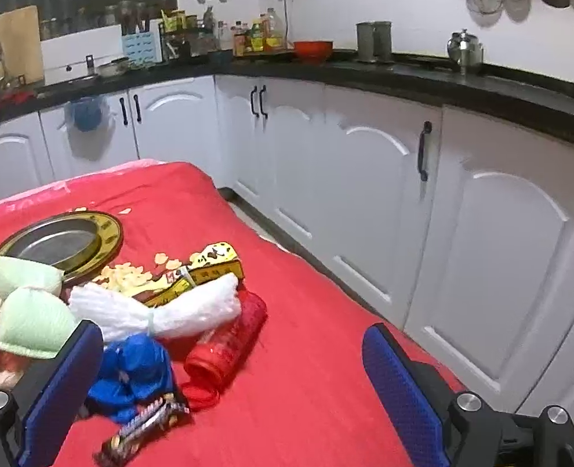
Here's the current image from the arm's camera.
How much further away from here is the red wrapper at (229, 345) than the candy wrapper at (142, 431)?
Roughly 63 mm.
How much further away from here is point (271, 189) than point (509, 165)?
Roughly 876 mm.
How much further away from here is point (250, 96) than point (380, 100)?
Roughly 499 mm.
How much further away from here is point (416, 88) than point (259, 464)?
Roughly 467 mm.
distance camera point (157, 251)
The camera is 394 mm from point (157, 251).
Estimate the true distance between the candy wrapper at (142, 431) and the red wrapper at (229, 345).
About 91 mm, straight-line.
